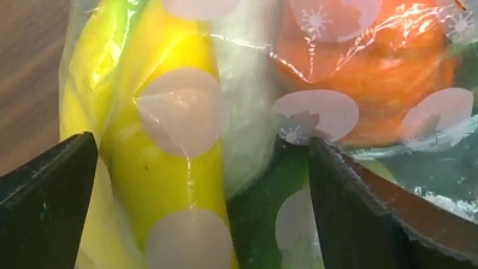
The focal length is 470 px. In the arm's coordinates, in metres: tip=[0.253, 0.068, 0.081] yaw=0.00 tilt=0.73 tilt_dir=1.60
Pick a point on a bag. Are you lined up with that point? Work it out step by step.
Bag: at (402, 17)
Where the gripper would land if lowered vertically: (201, 146)
Error right in the picture ≈ 0.063 m
Error up in the picture ≈ 0.041 m
Picture right, in the arm's axes = (cos(yaw), sin(yaw)) = (cos(0.00), sin(0.00)) = (1.000, 0.000)
Picture up, in the arm's axes = (-sin(yaw), cos(yaw)) = (0.000, 1.000)
Move = error right × picture right + error up × picture up = 0.063 × (1.000, 0.000) + 0.041 × (0.000, 1.000) = (0.063, 0.041) m
New position = tip + move = (0.253, 0.068) + (0.063, 0.041) = (0.316, 0.109) m
Length of the move = √(0.063² + 0.041²) = 0.075 m
Lined up (within 0.02 m)? 0.075 ≥ 0.02, so no
